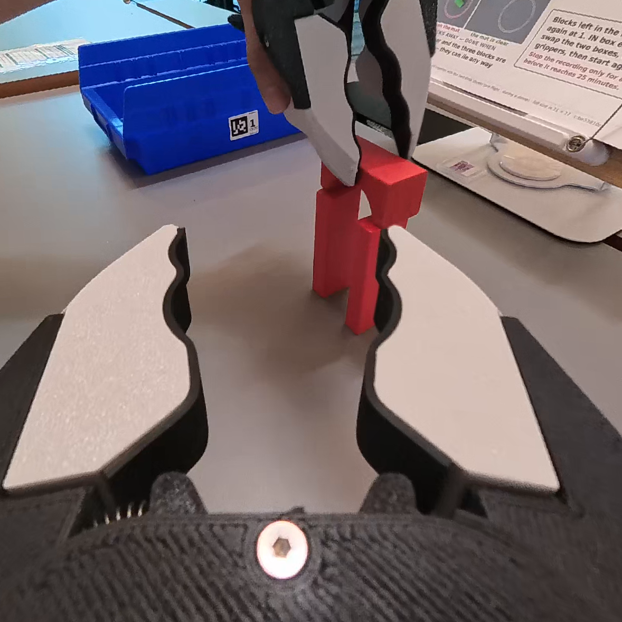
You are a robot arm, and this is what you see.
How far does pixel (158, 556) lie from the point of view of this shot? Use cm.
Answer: 5.3 cm
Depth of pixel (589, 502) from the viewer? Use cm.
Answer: 6.6 cm
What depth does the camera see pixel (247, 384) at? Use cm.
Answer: 28.0 cm
